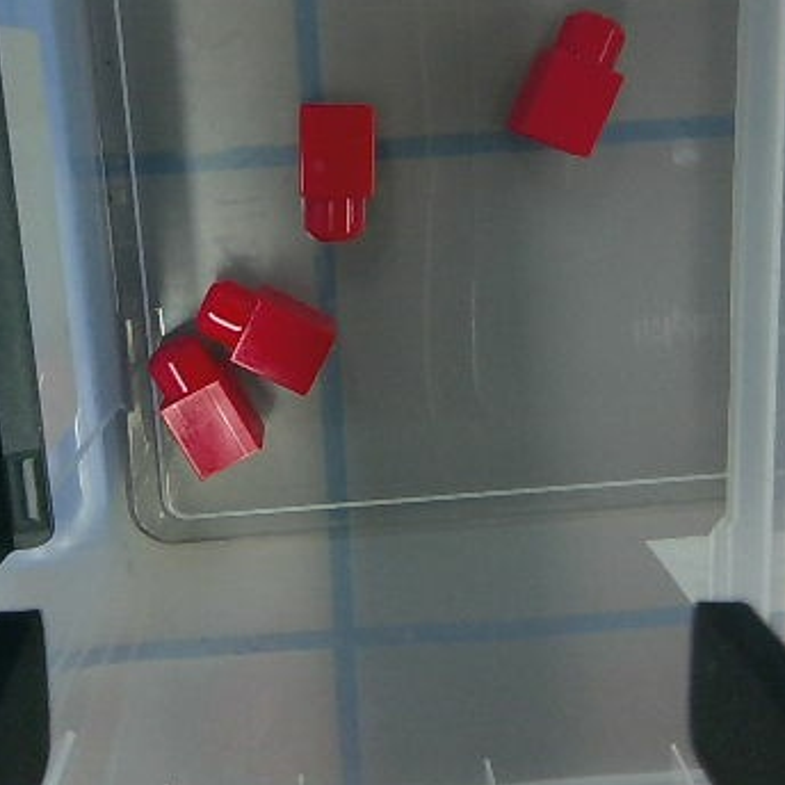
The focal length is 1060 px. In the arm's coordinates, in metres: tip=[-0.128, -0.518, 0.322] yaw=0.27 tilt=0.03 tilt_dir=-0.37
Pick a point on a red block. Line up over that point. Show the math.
Red block: pixel (281, 341)
Going straight down, the gripper lands at: (298, 286)
Offset right in the image ~ -0.008 m
Offset up in the image ~ -0.018 m
Image right, in the arm's axes = (cos(yaw), sin(yaw)) = (cos(0.27), sin(0.27)) = (0.964, 0.267)
Image up, in the arm's axes = (-sin(yaw), cos(yaw)) = (-0.267, 0.964)
Move = offset right * image right + offset up * image up = -0.008 * (0.964, 0.267) + (-0.018) * (-0.267, 0.964) = (-0.003, -0.019) m
Goal = tip + move = (-0.128, -0.518) + (-0.003, -0.019) = (-0.131, -0.537) m
Distance to move = sqrt((-0.003)**2 + (-0.019)**2) = 0.019 m
Already lined up (within 0.02 m)? 0.019 < 0.02, so yes
